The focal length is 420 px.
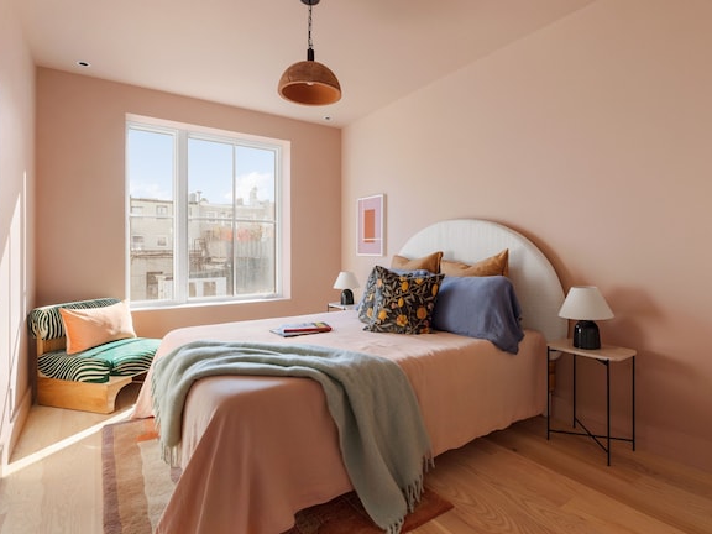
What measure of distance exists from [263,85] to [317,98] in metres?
1.36

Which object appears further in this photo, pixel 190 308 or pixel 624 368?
pixel 190 308

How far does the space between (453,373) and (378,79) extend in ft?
8.35

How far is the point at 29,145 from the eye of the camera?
304 cm

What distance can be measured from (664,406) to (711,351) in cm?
40

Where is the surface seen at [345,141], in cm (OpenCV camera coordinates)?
(-12, -144, 484)

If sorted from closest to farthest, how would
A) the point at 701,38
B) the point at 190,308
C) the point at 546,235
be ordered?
1. the point at 701,38
2. the point at 546,235
3. the point at 190,308

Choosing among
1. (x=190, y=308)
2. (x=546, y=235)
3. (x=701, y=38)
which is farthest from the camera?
(x=190, y=308)

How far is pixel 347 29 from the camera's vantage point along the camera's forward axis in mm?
2760

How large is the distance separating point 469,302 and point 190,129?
125 inches

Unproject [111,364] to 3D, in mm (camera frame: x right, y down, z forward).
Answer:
(-1707, 679, 2965)

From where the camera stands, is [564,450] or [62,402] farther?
[62,402]

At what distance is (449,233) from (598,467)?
6.07 ft

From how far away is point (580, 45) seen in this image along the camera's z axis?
260 cm

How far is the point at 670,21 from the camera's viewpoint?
222cm

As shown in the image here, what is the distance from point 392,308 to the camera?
267 cm

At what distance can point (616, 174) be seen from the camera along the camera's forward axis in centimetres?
245

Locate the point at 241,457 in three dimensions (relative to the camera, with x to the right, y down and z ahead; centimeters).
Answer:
(-41, 68, 150)

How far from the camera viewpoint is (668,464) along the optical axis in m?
2.22

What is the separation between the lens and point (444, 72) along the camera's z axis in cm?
343

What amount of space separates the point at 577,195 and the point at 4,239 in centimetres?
332

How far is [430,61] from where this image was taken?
323cm

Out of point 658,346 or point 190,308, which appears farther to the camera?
point 190,308
